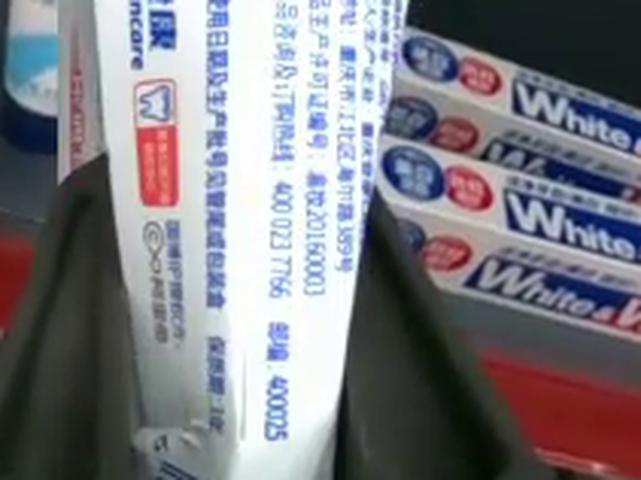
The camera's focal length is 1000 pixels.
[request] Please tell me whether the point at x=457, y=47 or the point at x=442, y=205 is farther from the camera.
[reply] The point at x=457, y=47.
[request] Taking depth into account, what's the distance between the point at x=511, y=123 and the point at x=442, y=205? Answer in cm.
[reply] 7.2 centimetres.
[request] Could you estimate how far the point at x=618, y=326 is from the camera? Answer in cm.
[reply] 43.4 centimetres.
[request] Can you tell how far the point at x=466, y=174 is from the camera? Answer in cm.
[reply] 40.5 centimetres.
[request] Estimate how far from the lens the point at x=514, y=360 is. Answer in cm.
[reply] 41.5 centimetres.
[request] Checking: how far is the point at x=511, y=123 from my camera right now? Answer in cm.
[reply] 44.3 centimetres.
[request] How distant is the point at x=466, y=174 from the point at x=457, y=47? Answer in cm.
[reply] 7.6 centimetres.
